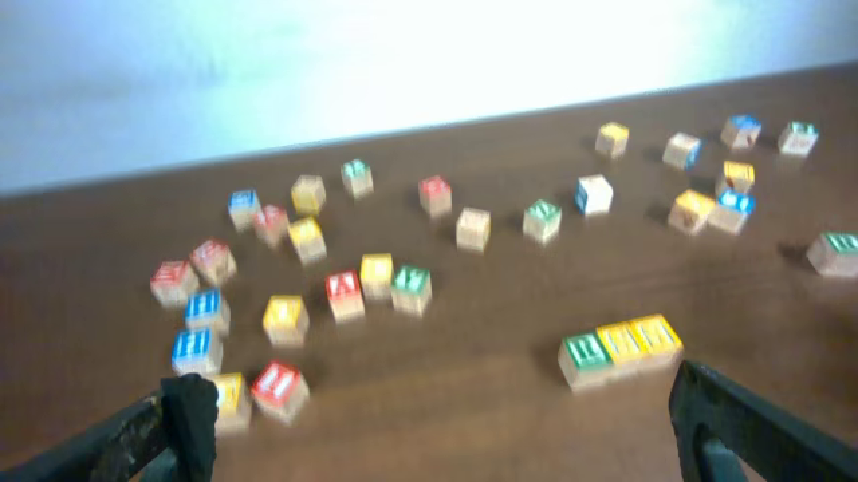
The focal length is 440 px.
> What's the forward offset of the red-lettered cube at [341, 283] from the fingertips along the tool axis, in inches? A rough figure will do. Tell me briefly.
That'd be 11 inches.
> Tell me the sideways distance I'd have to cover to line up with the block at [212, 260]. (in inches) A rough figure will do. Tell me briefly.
It's 9 inches to the left.
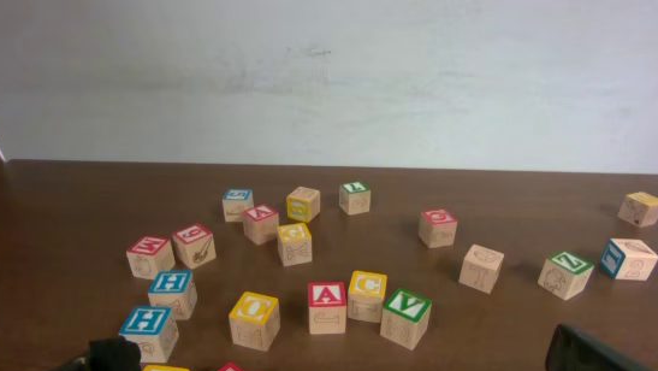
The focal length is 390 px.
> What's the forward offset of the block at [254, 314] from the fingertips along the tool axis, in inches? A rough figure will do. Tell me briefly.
That'd be 7 inches.
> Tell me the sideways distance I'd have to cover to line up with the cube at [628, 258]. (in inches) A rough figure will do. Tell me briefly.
It's 11 inches to the right.
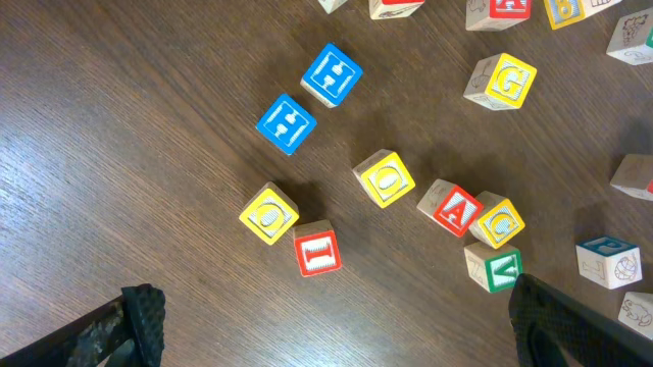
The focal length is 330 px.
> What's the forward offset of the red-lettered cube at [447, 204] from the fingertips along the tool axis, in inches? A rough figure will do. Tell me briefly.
That'd be 6 inches.
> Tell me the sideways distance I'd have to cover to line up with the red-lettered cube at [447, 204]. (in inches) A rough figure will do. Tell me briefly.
It's 3 inches to the right.
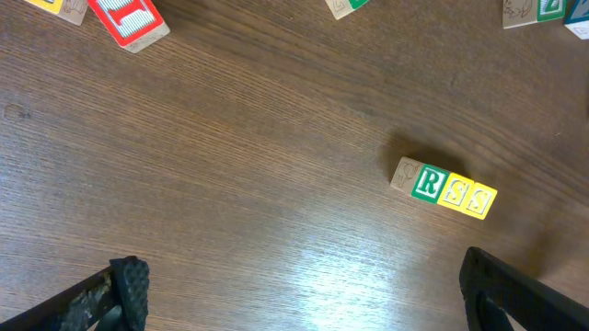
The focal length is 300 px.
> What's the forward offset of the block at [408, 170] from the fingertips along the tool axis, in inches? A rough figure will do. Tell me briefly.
That'd be 6 inches.
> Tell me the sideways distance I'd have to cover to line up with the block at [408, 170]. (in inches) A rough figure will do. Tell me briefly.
It's 4 inches to the right.
